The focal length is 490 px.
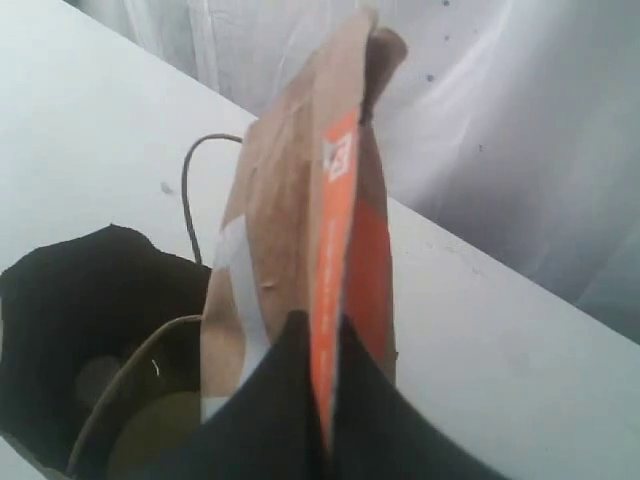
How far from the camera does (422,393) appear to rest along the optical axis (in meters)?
0.540

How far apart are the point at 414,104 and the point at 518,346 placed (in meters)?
0.358

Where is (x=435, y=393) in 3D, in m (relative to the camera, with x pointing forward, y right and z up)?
(0.540, 0.127, -0.192)

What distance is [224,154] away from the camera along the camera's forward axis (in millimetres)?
772

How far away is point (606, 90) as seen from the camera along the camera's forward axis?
545mm

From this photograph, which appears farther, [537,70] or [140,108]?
[140,108]

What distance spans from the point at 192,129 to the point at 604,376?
0.665m

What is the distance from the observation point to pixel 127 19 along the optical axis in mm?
1071

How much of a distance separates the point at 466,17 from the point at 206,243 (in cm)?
43.0

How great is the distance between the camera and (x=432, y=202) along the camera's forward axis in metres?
0.803

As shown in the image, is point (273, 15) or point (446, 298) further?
point (273, 15)

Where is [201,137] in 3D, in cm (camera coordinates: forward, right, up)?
(79.4, -18.9, 12.8)

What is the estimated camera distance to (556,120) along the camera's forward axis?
60.4 centimetres

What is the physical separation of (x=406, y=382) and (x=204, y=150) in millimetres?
459

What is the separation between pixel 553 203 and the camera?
678 mm

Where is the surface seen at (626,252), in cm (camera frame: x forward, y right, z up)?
(65.7, 40.6, -4.7)

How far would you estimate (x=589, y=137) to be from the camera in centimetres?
59.1

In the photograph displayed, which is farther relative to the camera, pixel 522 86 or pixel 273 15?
pixel 273 15

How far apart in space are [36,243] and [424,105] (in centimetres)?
55.7

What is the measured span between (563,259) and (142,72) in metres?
0.770

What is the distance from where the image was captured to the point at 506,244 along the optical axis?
30.06 inches
